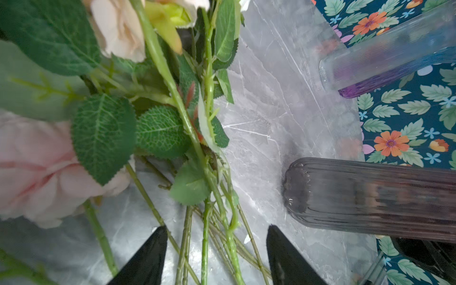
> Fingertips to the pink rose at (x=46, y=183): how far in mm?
88 mm away.
